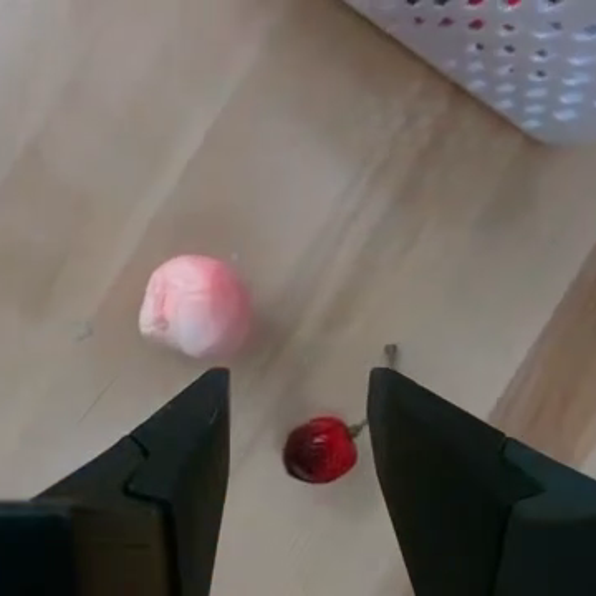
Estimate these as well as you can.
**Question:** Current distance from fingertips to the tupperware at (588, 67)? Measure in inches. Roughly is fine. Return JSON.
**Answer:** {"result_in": 4}

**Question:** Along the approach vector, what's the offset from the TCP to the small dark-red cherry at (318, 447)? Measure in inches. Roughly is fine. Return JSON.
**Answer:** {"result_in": 2}

